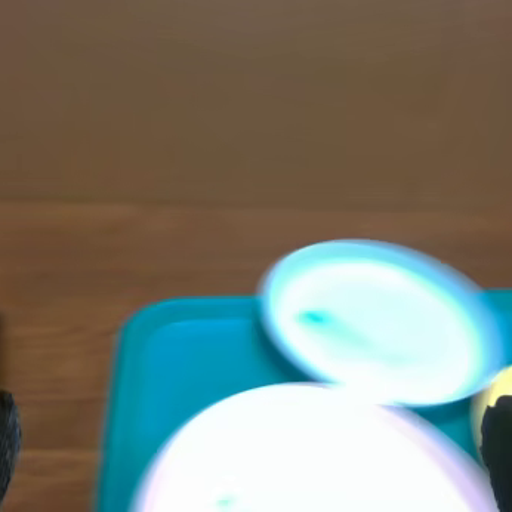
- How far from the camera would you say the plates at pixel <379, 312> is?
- 0.412 m.
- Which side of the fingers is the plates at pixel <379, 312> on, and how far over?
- Right by 0.108 m.
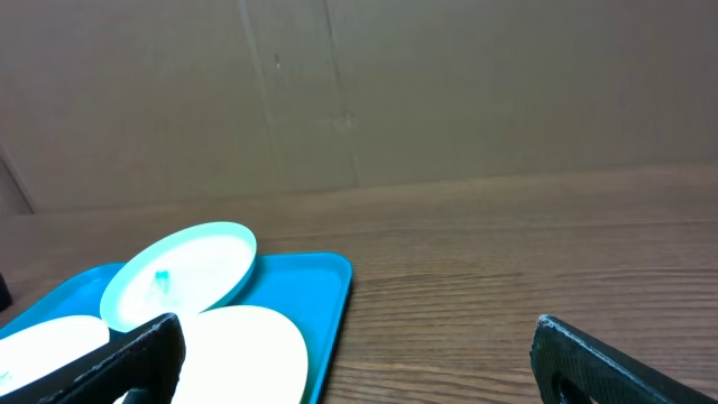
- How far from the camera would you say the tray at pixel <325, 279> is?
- 0.423 m.
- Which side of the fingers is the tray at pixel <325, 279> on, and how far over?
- Left by 0.037 m.
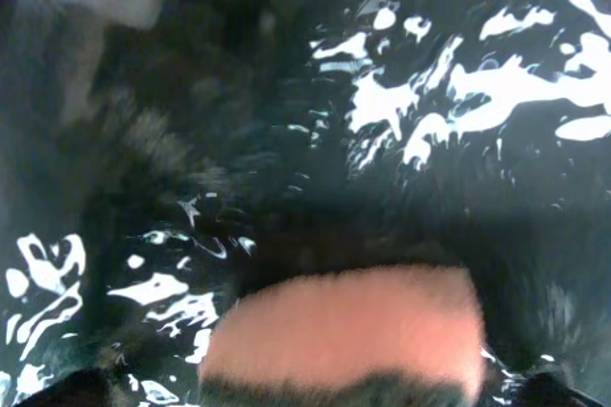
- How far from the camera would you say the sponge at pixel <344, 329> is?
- 0.077 m.
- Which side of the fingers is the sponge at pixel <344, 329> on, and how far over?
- Right by 0.006 m.
